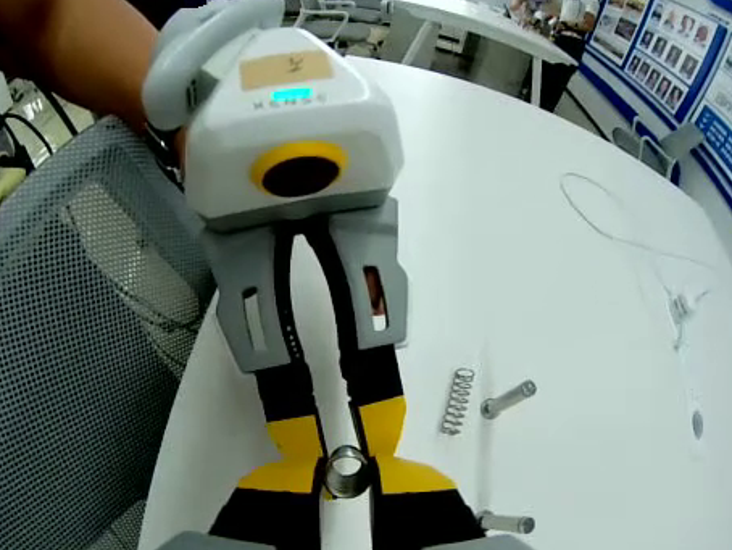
The 3D distance between pixel 410,226 and pixel 508,145 comes to 0.293m.
Of pixel 508,145 and pixel 137,286, the camera is farther from pixel 508,145.
The estimated depth of pixel 429,33 from the camera is 1.672m.
Pixel 300,352 and pixel 429,33 are 2.197m apart.
